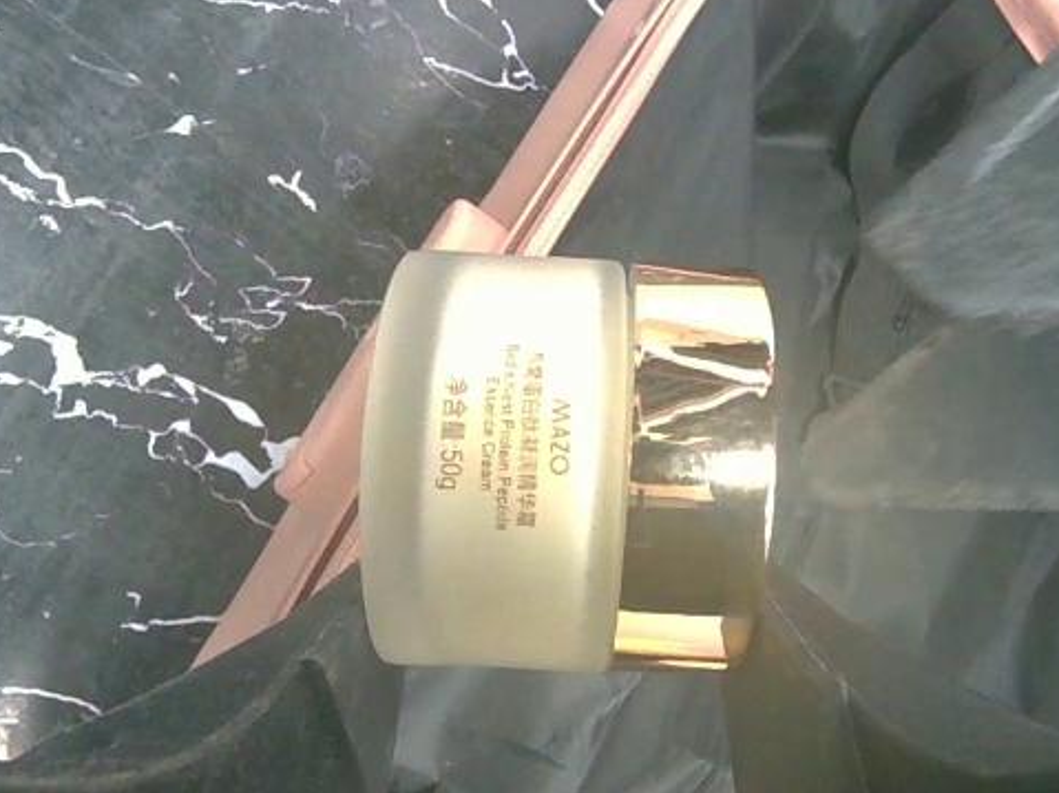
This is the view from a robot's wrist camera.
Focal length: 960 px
Question: How far is the jar from where the picture was taken?
Answer: 0.104 m

Question: I'm wondering whether the jar is less wide than 0.02 m.
Answer: No

